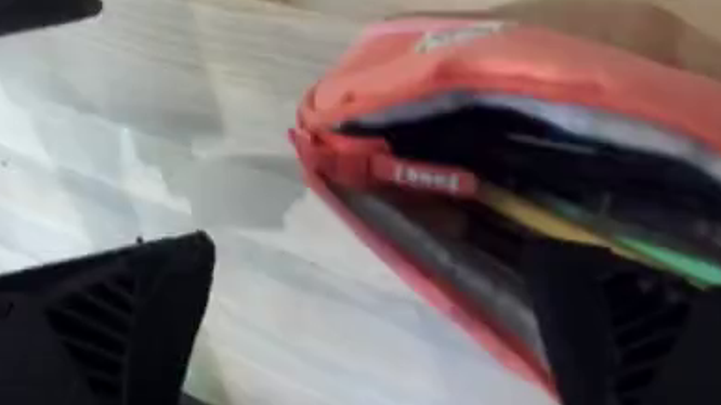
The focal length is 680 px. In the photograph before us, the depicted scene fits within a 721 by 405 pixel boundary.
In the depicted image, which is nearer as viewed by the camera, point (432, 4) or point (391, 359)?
point (432, 4)

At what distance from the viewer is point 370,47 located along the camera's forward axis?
0.910 ft

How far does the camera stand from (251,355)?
437 millimetres

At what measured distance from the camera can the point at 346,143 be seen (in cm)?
22.4

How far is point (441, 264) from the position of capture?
0.755 feet

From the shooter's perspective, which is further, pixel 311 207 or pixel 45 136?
pixel 45 136

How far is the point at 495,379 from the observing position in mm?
352

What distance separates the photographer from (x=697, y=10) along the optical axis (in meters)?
0.243

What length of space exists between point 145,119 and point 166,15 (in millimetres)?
67

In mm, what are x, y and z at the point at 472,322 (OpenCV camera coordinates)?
(38, 41, 232)

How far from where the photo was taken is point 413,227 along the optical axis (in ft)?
0.752

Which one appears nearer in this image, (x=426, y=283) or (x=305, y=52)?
(x=426, y=283)

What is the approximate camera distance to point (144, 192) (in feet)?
1.384

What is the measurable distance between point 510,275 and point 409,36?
10.3 centimetres

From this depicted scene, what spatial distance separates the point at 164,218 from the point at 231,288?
0.061 meters

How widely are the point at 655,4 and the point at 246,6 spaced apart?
185 mm

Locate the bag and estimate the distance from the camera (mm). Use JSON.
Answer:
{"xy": [653, 88], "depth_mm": 180}

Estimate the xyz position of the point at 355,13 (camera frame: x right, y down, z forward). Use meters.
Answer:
(-0.002, -0.085, 0.306)
